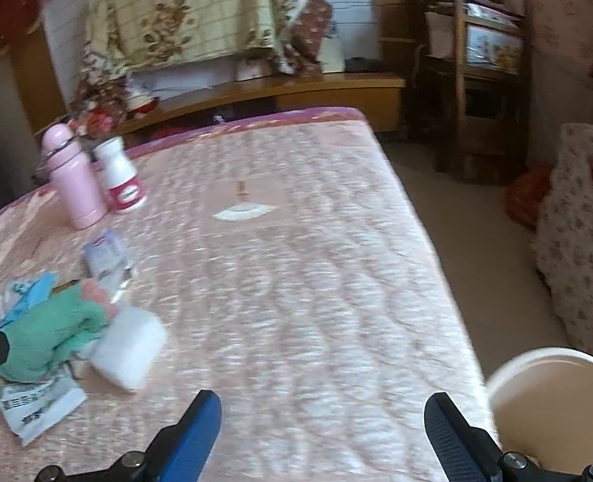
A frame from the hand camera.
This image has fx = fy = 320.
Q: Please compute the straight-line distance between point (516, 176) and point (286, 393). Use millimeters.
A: 1462
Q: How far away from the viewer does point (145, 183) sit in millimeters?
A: 500
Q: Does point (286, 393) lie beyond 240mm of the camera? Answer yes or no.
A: no
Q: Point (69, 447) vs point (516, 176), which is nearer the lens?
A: point (69, 447)
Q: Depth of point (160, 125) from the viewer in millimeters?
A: 1399
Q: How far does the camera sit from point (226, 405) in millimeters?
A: 182
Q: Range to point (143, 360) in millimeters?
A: 199
